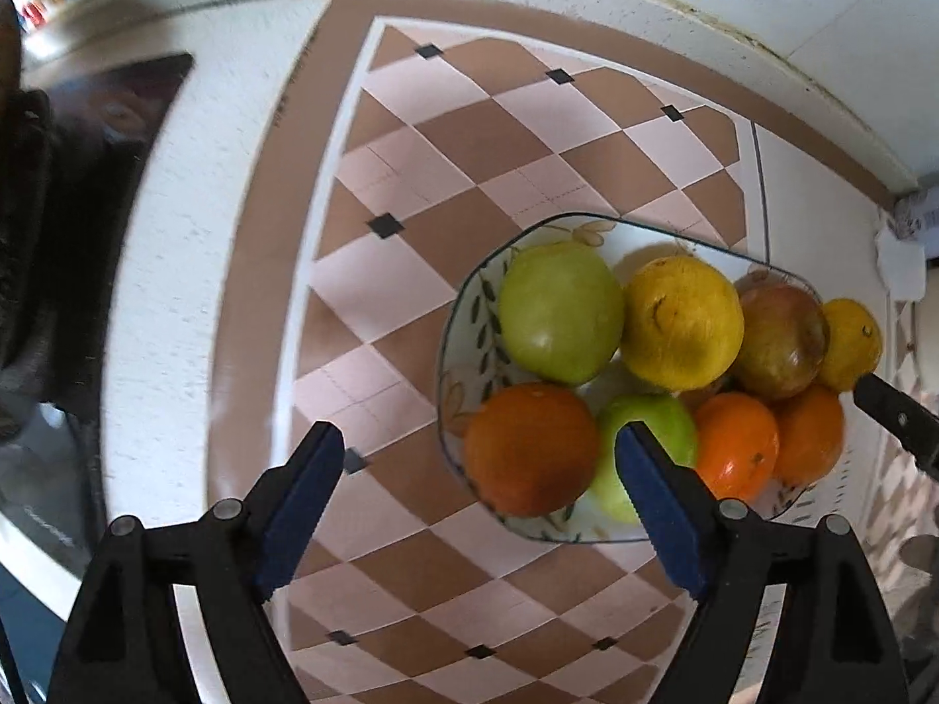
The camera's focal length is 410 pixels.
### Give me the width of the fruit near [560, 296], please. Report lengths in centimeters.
5.1 cm

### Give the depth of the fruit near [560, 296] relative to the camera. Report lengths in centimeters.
14.8 cm

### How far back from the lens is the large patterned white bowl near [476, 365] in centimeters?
18.4 cm

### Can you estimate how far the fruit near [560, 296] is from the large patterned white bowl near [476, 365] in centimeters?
5.6 cm

